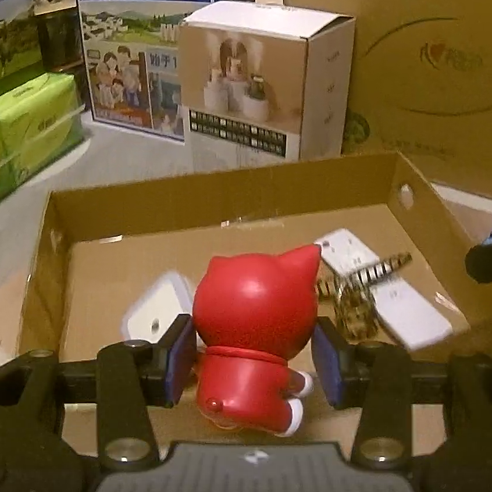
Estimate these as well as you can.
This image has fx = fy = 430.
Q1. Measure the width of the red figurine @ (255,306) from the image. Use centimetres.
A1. The red figurine @ (255,306): about 4 centimetres.

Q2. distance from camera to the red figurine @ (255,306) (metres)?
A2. Depth: 0.13 metres.

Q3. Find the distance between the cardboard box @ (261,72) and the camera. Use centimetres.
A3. The depth is 35 centimetres.

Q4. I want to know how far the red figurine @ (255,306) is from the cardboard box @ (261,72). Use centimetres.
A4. Estimated: 27 centimetres.

